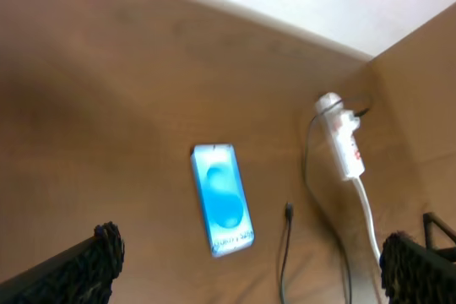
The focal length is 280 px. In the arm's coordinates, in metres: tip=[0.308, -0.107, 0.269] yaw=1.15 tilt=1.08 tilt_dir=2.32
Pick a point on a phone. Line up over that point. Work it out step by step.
Phone: pixel (227, 218)
Spot straight below the gripper: (96, 280)
Error right in the picture ≈ 0.151 m
Error up in the picture ≈ 0.091 m
Picture right, in the arm's axes = (cos(yaw), sin(yaw)) = (cos(1.15), sin(1.15)) = (0.408, 0.913)
Picture up, in the arm's axes = (-sin(yaw), cos(yaw)) = (-0.913, 0.408)
Move = error right × picture right + error up × picture up = 0.151 × (0.408, 0.913) + 0.091 × (-0.913, 0.408) = (-0.021, 0.175) m
Target = tip + move = (0.308, -0.107) + (-0.021, 0.175) = (0.287, 0.068) m
Distance to move = √((-0.021)² + 0.175²) = 0.176 m
Lined up to begin with (within 0.02 m)? 0.176 ≥ 0.02, so no
